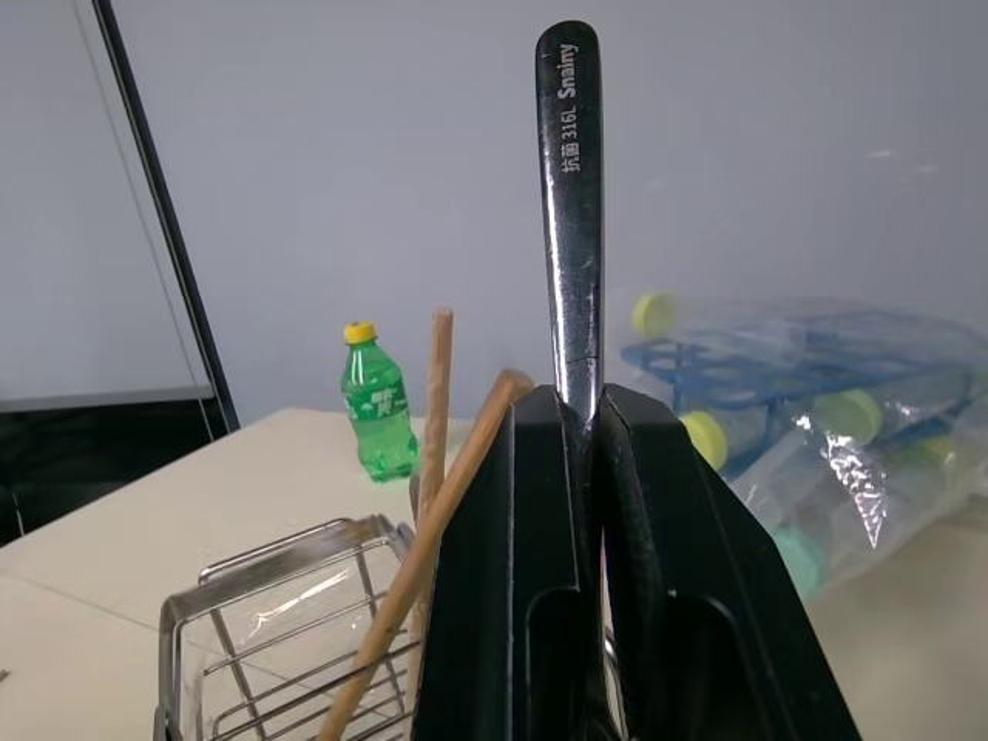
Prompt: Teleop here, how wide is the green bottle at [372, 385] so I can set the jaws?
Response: The span of the green bottle at [372, 385] from edge to edge is 6.1 cm.

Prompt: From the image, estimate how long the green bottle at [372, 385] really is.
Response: In the real world, the longest dimension of the green bottle at [372, 385] is about 15.8 cm.

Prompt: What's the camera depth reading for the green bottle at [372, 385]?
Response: Along the camera's viewing axis, the green bottle at [372, 385] is 59.9 cm out.

